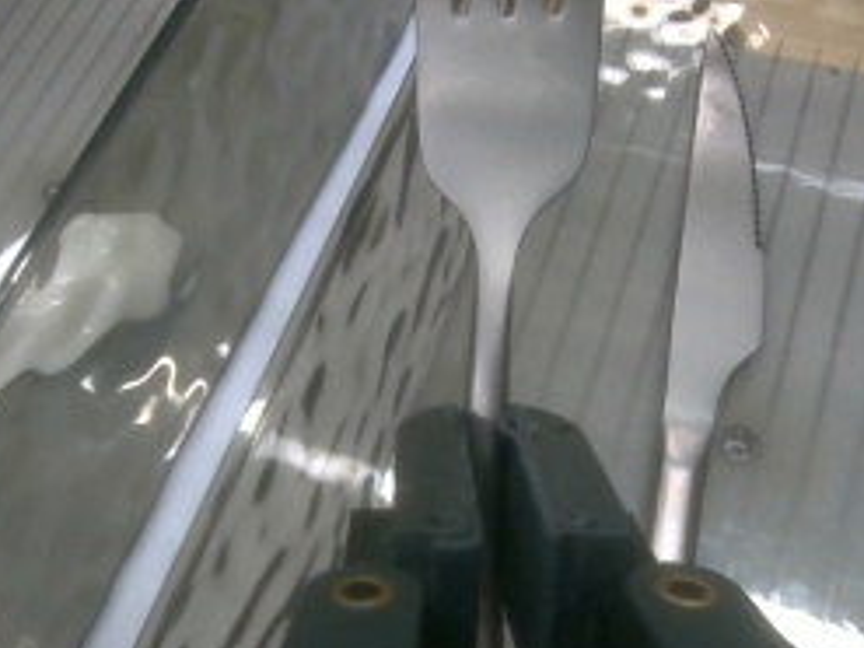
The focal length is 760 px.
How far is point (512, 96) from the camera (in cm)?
9.5
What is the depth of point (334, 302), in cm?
12.3
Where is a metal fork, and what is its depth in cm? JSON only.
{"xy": [505, 47], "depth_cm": 9.5}
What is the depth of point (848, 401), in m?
0.172
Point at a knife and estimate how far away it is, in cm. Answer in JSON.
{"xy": [722, 267], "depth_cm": 18.7}
